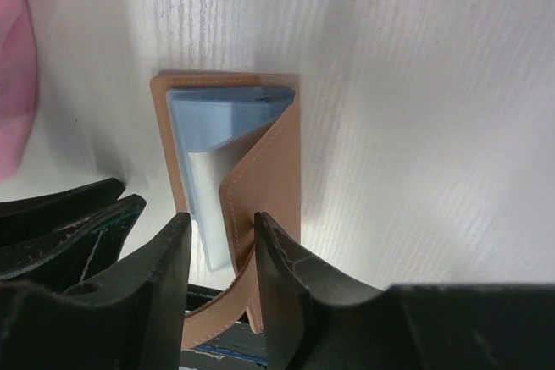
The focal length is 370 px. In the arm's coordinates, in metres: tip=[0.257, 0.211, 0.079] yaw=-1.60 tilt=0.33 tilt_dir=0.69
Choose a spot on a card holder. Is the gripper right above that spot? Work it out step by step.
Card holder: pixel (228, 113)
Where the gripper would land: (243, 152)
Gap right in the image ≈ -0.011 m
Gap up in the image ≈ 0.016 m
Image right, in the arm's axes = (cos(yaw), sin(yaw)) = (cos(-1.60), sin(-1.60)) = (-0.029, -1.000)
Image up, in the arm's axes = (-sin(yaw), cos(yaw)) = (1.000, -0.029)
Move = gap right * image right + gap up * image up = -0.011 * (-0.029, -1.000) + 0.016 * (1.000, -0.029) = (0.016, 0.011) m
Target = tip + move = (0.257, 0.211) + (0.016, 0.011) = (0.273, 0.222) m
Distance to move = sqrt(0.016^2 + 0.011^2) = 0.019 m
Lined up (within 0.02 m)? 0.019 < 0.02, so yes
